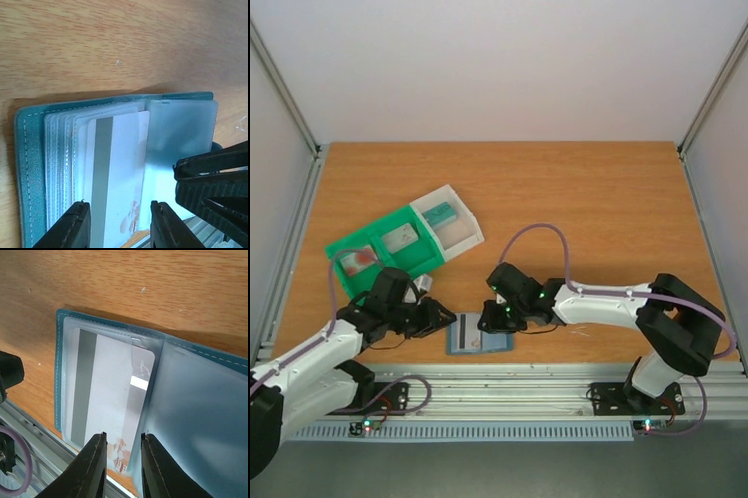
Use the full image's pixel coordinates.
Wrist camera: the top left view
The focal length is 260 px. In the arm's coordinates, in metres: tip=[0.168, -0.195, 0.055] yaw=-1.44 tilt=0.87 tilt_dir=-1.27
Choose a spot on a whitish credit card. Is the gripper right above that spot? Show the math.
Whitish credit card: pixel (118, 166)
Spot straight below the gripper: (63, 182)
Offset right in the image ~ 0.036 m
Offset up in the image ~ -0.006 m, ignoring height (the point only appears above the landing spot because of the viewpoint)
Image right, in the arm's axes = (cos(yaw), sin(yaw)) = (cos(-1.44), sin(-1.44)) = (0.130, -0.991)
Image up, in the arm's axes = (-sin(yaw), cos(yaw)) = (0.991, 0.130)
Move = offset right * image right + offset up * image up = 0.036 * (0.130, -0.991) + (-0.006) * (0.991, 0.130) = (-0.001, -0.036) m
Goal = tip + move = (0.168, -0.195) + (-0.001, -0.036) = (0.167, -0.231) m
Distance to move = sqrt((-0.001)**2 + (-0.036)**2) = 0.036 m
Lined up (within 0.02 m)? 0.036 >= 0.02, so no
